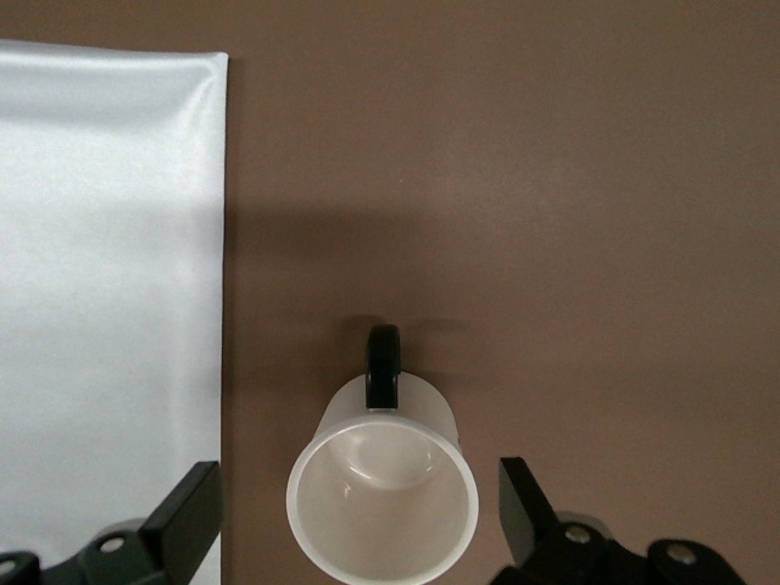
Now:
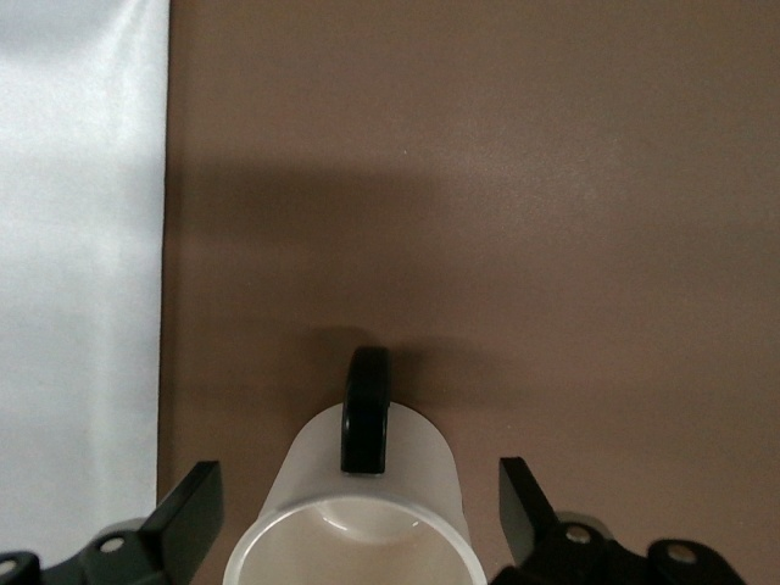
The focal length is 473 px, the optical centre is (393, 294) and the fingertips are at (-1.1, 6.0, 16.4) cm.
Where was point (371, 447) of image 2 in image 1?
[387, 392]
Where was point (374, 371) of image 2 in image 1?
[387, 339]
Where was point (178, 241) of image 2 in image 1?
[234, 259]
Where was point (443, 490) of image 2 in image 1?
[447, 430]
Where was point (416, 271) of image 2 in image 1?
[417, 270]
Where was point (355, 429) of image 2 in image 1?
[374, 381]
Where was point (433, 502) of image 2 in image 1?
[435, 429]
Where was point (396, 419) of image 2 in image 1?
[409, 383]
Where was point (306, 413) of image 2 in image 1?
[336, 384]
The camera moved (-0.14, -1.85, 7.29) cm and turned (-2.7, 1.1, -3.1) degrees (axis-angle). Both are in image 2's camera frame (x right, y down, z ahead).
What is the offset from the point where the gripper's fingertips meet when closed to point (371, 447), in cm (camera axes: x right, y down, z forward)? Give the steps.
Match in image 1: (387, 392)
Lens distortion: small
Without the rotation = (387, 392) rotated by (2.7, -1.1, 3.1) degrees = (373, 368)
Disparity in y = 368 - 447 = -79 px
Pixels from centre = 368 - 294 = 74 px
Depth = (focal length × move down - pixels from centre × move ahead) / disparity = (473 × (-1.85) - 74 × 7.29) / (-79) = (-875.05 - 539.46) / (-79) = -1414.51 / (-79) = 17.9 cm
Right of the camera = (x - centre x) × depth / focal length = (371 - 393) × 17.9 / 473 = -0.8 cm
Down from the camera = (y - centre y) × depth / focal length = (447 - 294) × 17.9 / 473 = 5.8 cm
Offset = (right, down, depth) - fingertips = (-0.8, 5.8, 17.9) - (-1.1, 6.0, 16.4) = (0.3, -0.2, 1.5) cm
Between the fingers? maybe
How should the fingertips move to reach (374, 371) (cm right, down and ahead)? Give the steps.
Match in image 1: (387, 339)
Lens distortion: small
Without the rotation = (387, 339) rotated by (2.7, -1.1, 3.1) degrees = (376, 316)
Disparity in y = 316 - 371 = -55 px
Pixels from centre = 316 - 294 = 22 px
Depth = (focal length × move down - pixels from centre × move ahead) / disparity = (473 × (-1.85) - 22 × 7.29) / (-55) = (-875.05 - 160.38) / (-55) = -1035.43 / (-55) = 18.8 cm
Right of the camera = (x - centre x) × depth / focal length = (374 - 393) × 18.8 / 473 = -0.8 cm
Down from the camera = (y - centre y) × depth / focal length = (371 - 294) × 18.8 / 473 = 3.1 cm
Offset = (right, down, depth) - fingertips = (-0.8, 3.1, 18.8) - (-1.1, 6.0, 16.4) = (0.3, -2.9, 2.4) cm
Between the fingers? no
